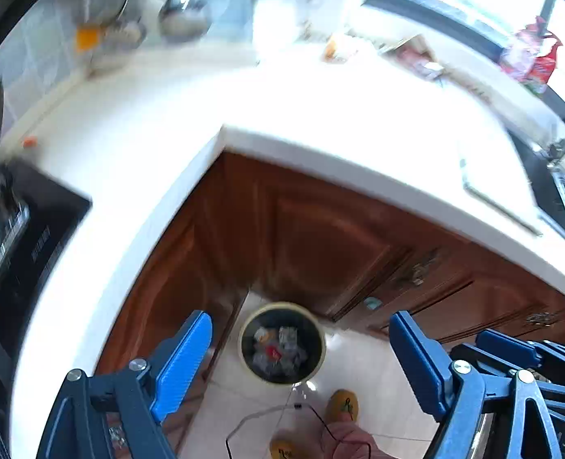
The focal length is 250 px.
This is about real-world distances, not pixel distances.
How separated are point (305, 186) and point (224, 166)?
12.4 cm

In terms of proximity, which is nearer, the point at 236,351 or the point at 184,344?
the point at 184,344

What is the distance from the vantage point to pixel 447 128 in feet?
1.077

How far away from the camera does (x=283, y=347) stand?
0.770m

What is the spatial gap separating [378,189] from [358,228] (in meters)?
0.097

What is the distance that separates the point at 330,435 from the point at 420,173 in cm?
76.8

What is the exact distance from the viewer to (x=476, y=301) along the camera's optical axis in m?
0.389

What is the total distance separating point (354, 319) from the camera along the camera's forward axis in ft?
2.333

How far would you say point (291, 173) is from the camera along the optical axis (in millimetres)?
316

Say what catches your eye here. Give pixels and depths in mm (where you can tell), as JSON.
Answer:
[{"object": "table", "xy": [339, 118], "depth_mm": 302}, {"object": "red packet", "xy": [544, 66]}, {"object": "wooden cabinet doors", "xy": [323, 252], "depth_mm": 461}]

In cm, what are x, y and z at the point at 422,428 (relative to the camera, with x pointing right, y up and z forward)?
(55.4, -79.0, 65.0)

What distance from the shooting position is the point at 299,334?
0.798 m

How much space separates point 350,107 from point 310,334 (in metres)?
0.652

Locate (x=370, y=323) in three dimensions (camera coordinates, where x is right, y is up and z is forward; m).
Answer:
(0.274, -0.294, 0.716)

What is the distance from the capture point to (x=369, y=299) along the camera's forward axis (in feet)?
1.758

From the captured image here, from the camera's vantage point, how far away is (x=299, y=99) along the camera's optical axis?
321 mm

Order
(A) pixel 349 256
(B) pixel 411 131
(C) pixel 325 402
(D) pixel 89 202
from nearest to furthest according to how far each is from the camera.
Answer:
1. (D) pixel 89 202
2. (B) pixel 411 131
3. (A) pixel 349 256
4. (C) pixel 325 402

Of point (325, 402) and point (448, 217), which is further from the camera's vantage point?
point (325, 402)
